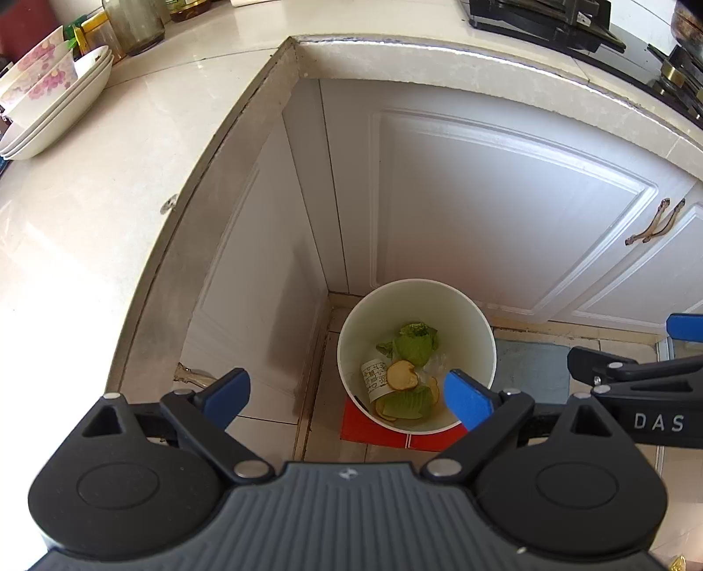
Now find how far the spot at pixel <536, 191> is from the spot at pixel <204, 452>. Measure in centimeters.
approximately 51.1 cm
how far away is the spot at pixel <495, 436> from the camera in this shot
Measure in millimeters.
approximately 70 mm
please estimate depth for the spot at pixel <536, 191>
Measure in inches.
approximately 16.4 in
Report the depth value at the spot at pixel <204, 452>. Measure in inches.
approximately 2.6 in
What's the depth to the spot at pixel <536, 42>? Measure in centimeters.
approximately 22.9 cm
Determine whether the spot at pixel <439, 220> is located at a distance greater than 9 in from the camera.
yes
